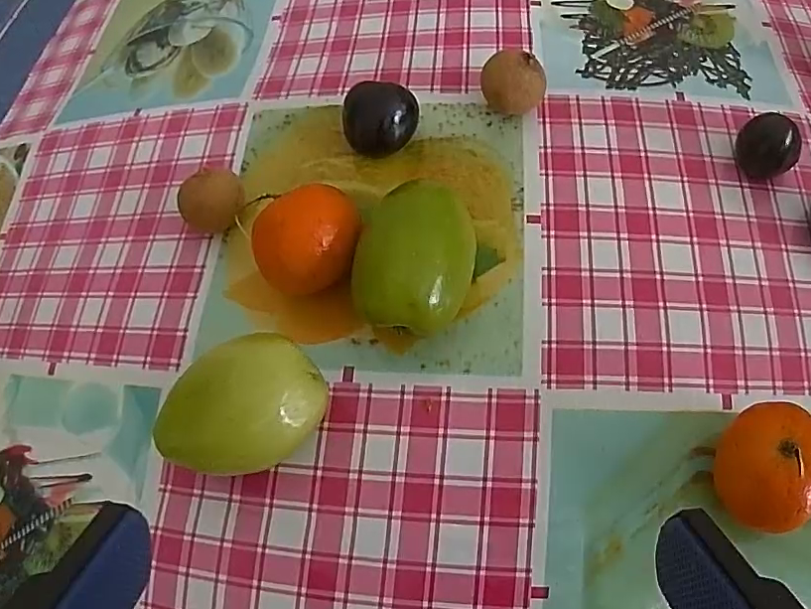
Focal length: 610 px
Knock the green mango seen at (413,269) into the orange seen at (771,462): which way does the orange seen at (771,462) go on camera, right or left?
=> right
From the camera's view, which side of the orange seen at (771,462) faces away from the green mango seen at (413,269), right or left, so a sideways reach there won't hit the green mango seen at (413,269)?
=> right
